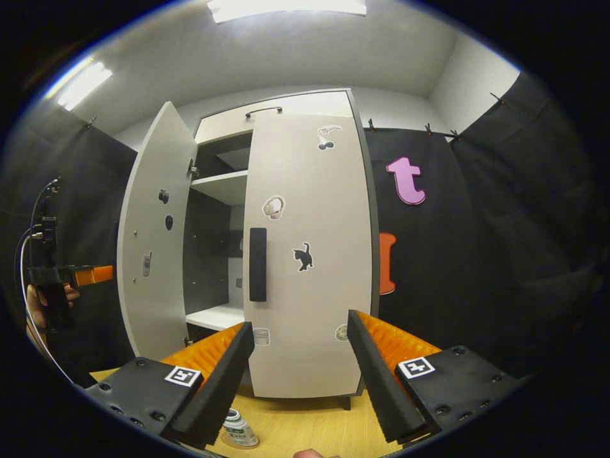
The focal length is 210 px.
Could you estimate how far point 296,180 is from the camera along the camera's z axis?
43.5 cm

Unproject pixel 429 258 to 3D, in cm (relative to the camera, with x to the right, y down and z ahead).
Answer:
(60.2, 15.6, 84.2)

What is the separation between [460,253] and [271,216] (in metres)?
0.931

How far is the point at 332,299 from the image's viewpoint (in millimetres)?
381

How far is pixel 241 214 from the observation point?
2.777 feet

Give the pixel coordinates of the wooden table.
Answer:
(304, 427)

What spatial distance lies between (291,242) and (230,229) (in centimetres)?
52.7

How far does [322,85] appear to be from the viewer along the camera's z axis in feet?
5.086

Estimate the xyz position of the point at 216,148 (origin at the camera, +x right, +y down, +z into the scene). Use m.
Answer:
(-0.304, -0.321, 0.610)

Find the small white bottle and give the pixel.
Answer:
(240, 430)

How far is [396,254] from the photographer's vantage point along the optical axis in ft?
2.935

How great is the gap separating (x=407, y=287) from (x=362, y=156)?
0.740 metres

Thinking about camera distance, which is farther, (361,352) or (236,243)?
(236,243)

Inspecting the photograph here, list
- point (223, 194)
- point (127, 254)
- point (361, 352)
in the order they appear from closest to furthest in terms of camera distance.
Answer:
point (361, 352)
point (127, 254)
point (223, 194)

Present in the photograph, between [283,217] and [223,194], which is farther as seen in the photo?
[223,194]

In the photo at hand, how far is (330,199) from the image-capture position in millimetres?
424

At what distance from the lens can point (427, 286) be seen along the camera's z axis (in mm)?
817

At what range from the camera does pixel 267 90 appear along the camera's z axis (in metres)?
1.576

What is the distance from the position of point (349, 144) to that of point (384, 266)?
26.74 inches
